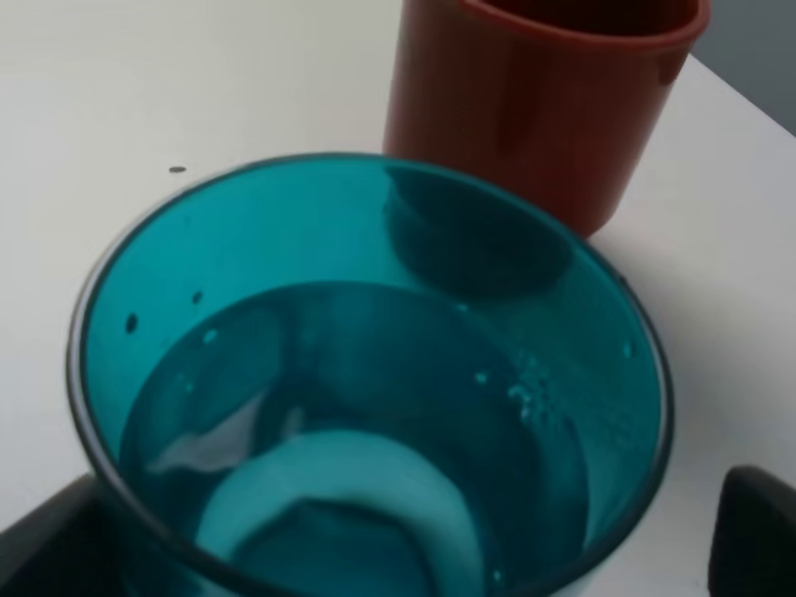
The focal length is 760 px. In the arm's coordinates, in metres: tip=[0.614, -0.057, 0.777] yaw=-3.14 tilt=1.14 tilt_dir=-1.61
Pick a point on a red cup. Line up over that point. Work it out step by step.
Red cup: at (531, 96)
Going straight down, the gripper lands: below the picture
Error right in the picture ~ 0.030 m
Error up in the picture ~ 0.102 m
Picture right, in the arm's axes = (cos(yaw), sin(yaw)) = (cos(-3.14), sin(-3.14)) = (-1.000, -0.002)
Picture up, in the arm's axes = (-sin(yaw), cos(yaw)) = (0.002, -1.000)
Move = error right * picture right + error up * picture up = 0.030 * (-1.000, -0.002) + 0.102 * (0.002, -1.000) = (-0.030, -0.102) m
Goal = tip + move = (0.614, -0.057) + (-0.030, -0.102) = (0.584, -0.159) m
Length of the move = sqrt((-0.030)**2 + (-0.102)**2) = 0.106 m
Already lined up (within 0.02 m)? 0.106 >= 0.02, so no
